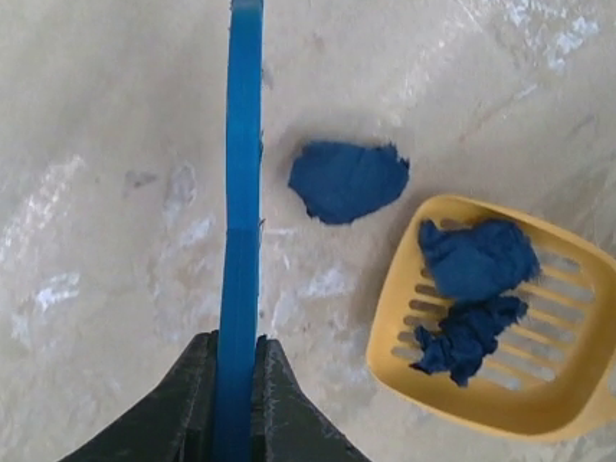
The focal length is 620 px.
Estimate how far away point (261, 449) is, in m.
0.082
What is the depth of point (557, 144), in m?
0.307
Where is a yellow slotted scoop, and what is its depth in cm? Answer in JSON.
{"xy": [534, 397], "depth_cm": 30.4}
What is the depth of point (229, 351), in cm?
12.1
